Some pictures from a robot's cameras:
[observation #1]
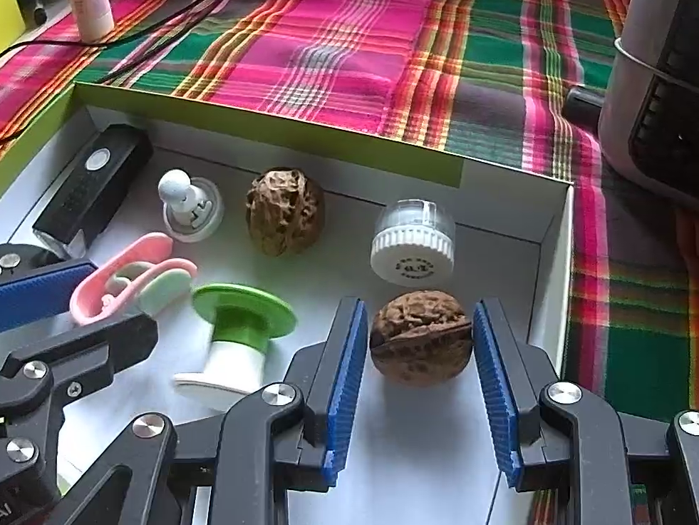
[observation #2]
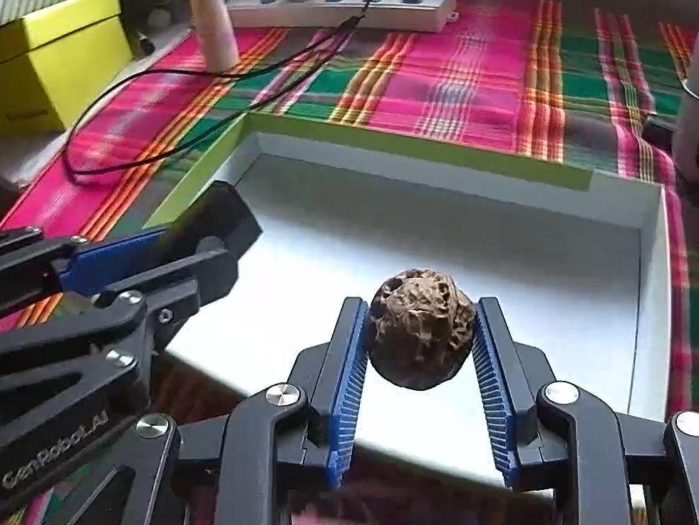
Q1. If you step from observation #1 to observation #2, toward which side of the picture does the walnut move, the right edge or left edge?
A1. Right edge.

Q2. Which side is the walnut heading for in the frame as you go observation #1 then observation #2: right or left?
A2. Right.

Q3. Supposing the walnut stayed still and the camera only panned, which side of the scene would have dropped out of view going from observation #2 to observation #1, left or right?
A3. Left.

